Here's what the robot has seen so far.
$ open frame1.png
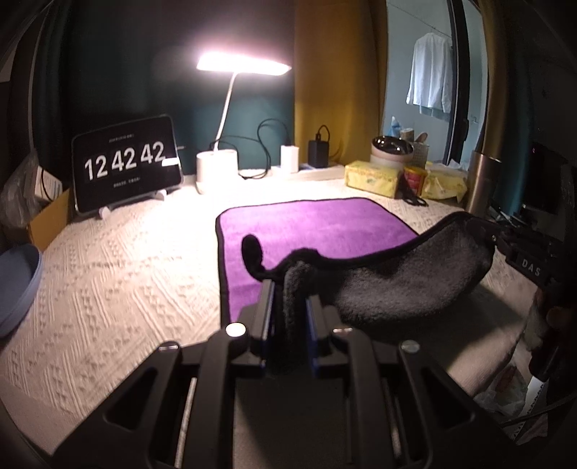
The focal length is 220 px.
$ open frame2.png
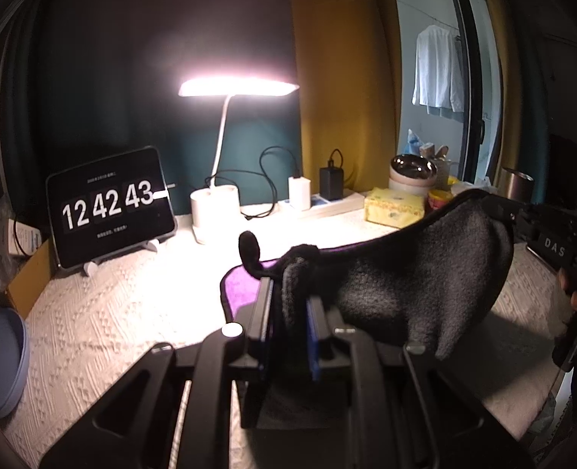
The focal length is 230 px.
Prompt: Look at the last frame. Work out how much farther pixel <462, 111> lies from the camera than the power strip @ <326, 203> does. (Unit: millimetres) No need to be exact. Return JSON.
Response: {"value_mm": 728}

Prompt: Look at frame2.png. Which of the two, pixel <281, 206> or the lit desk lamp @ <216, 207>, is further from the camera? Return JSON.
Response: {"value": "pixel <281, 206>"}

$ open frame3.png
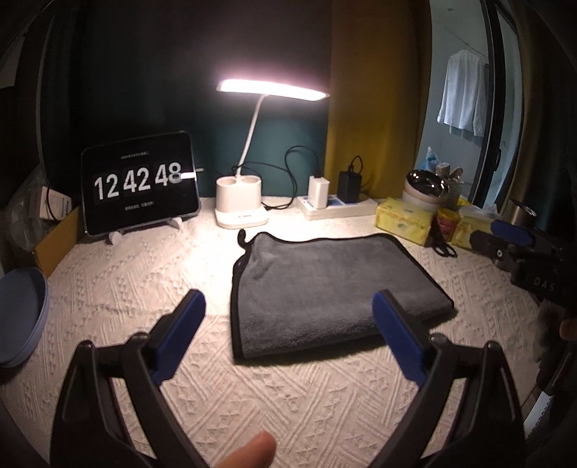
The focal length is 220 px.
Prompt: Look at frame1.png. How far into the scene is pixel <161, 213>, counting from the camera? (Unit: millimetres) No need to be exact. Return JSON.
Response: {"value_mm": 343}

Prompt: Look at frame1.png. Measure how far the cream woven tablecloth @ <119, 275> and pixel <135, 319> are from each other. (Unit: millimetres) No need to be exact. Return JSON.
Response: {"value_mm": 81}

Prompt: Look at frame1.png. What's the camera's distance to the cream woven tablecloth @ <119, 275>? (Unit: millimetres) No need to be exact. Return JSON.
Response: {"value_mm": 208}

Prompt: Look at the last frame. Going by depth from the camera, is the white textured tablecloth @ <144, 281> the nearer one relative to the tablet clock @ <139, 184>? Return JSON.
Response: {"value": true}

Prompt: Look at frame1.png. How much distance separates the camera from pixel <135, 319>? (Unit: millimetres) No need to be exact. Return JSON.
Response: {"value_mm": 163}

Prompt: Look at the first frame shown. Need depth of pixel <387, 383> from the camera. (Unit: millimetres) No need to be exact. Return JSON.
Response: {"value_mm": 60}

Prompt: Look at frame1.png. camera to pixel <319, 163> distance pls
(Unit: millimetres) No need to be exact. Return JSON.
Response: {"value_mm": 519}

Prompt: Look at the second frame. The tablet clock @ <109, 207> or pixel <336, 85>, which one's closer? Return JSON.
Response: {"value": "tablet clock @ <109, 207>"}

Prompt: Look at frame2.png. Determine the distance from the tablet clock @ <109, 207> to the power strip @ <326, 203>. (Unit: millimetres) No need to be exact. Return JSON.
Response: {"value_mm": 423}

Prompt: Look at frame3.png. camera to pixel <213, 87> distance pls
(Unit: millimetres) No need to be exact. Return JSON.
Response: {"value_mm": 358}

